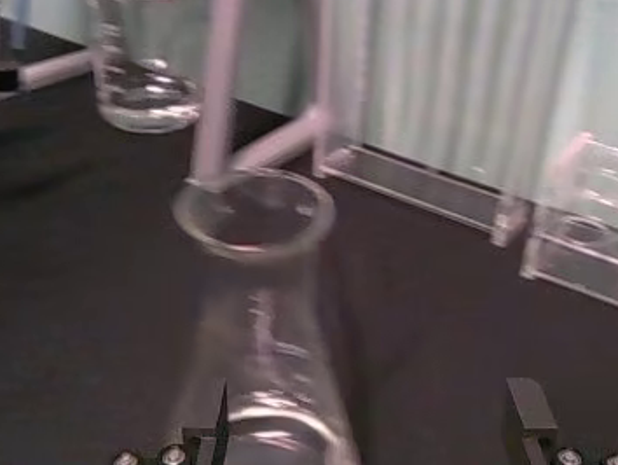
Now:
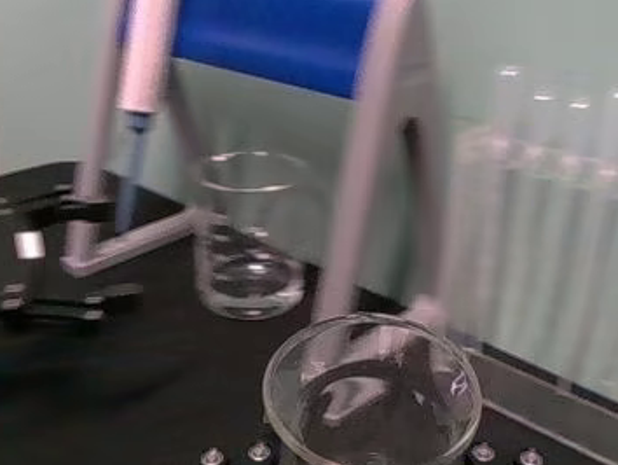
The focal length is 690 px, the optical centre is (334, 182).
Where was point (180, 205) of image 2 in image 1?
[81, 45]
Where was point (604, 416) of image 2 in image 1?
[470, 191]
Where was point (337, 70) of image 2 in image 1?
out of view
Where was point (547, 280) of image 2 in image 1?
[421, 73]
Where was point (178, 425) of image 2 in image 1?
[76, 208]
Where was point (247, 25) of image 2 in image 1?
out of view
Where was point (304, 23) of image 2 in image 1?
out of view
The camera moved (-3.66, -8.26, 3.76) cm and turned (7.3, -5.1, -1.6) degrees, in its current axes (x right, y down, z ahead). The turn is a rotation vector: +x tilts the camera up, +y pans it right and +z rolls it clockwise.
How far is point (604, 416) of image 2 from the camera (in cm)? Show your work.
Same point in image 1: (470, 191)
Lens distortion: small
Without the rotation = (470, 191) rotated by (-7.3, 5.1, 1.6) degrees = (535, 286)
Disparity in y = 286 - 416 = -130 px
Pixels from centre = 286 - 182 = 104 px
Depth = (focal length * move down - pixels from centre * move ahead) / disparity = (690 * (-8.26) - 104 * 3.76) / (-130) = (-5699.4 - 391.04) / (-130) = -6090.44 / (-130) = 46.8 cm
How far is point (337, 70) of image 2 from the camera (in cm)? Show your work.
Same point in image 1: out of view, so can't triangulate
Depth by eye ≈ 44.2 cm
